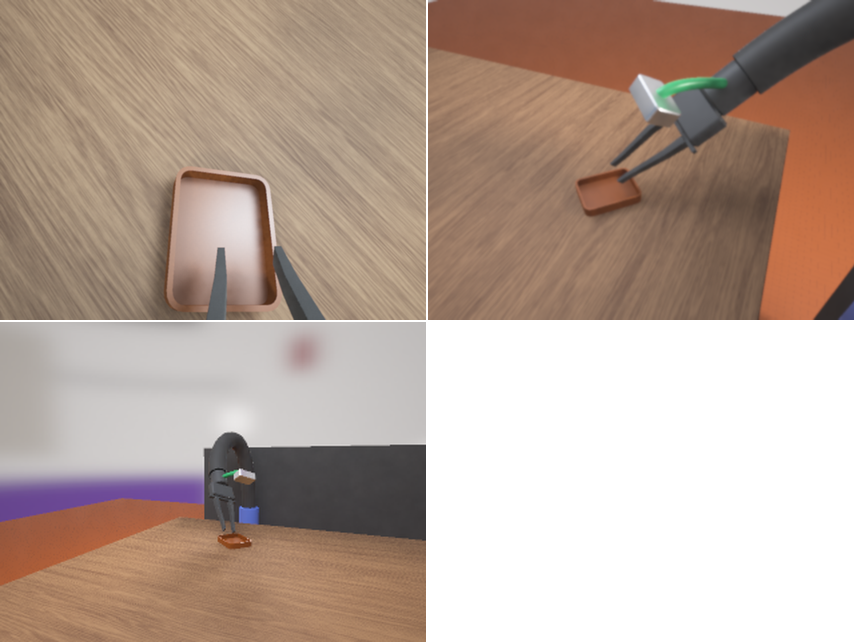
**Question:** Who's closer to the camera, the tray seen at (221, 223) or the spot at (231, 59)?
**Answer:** tray seen at (221, 223)

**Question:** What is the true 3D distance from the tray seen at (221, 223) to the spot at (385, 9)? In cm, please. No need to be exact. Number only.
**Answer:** 57

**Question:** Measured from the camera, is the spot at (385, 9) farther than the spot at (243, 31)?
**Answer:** Yes.

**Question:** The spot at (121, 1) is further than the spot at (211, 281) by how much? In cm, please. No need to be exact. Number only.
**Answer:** 11

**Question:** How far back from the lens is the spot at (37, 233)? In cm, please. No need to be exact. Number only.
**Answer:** 15

